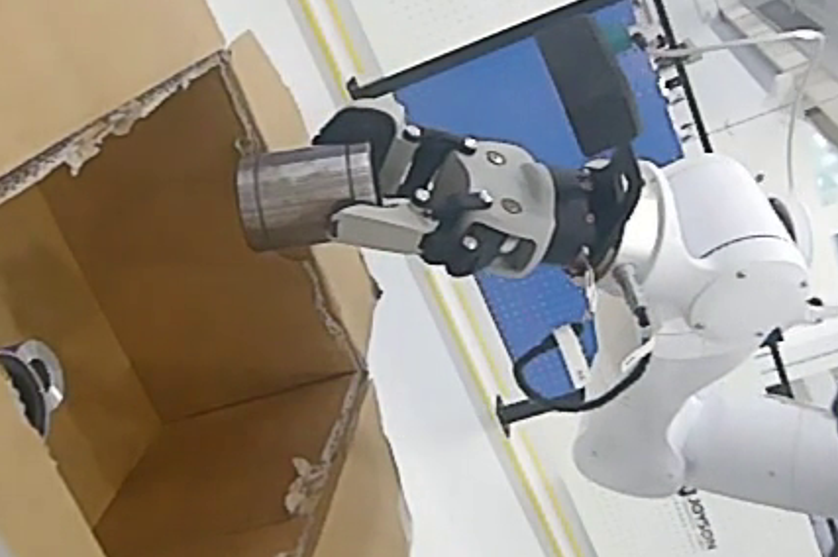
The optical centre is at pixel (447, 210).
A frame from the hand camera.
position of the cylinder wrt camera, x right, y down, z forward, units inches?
(-3.1, -0.4, 19.3)
